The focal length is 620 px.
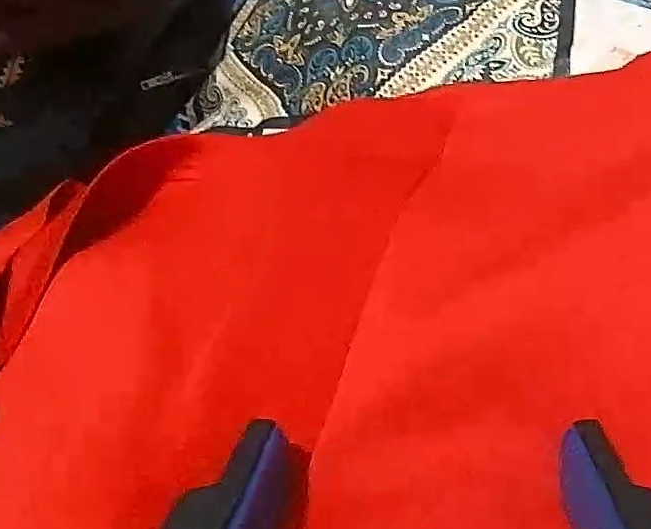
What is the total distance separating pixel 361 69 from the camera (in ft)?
0.969

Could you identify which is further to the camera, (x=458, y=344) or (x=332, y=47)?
(x=332, y=47)

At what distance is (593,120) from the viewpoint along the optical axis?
0.603 feet

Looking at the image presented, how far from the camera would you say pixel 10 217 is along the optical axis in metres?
0.450

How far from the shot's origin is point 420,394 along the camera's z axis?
12.6cm

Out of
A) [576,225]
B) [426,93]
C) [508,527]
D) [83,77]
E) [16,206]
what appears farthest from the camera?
[16,206]

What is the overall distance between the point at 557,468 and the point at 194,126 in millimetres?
340

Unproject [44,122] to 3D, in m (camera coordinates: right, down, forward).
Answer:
(-0.182, -0.090, 0.359)

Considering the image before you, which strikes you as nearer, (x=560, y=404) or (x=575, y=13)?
(x=560, y=404)

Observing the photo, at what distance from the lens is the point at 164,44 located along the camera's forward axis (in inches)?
16.16

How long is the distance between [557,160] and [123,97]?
0.301m

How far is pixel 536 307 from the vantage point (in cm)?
13.1

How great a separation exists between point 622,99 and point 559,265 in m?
0.087

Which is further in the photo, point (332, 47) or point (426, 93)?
point (332, 47)

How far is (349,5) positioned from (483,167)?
0.586 feet

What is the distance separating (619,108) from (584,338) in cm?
10.1

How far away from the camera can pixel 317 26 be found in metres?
0.325

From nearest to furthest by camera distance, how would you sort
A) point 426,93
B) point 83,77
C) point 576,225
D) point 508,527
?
point 508,527 < point 576,225 < point 426,93 < point 83,77

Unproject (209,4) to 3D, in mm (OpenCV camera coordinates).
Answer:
(-93, -197, 438)

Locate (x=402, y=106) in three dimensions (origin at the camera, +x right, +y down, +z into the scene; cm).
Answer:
(2.9, -6.3, 23.8)

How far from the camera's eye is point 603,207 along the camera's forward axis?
0.150 m

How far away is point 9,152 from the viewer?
14.94 inches
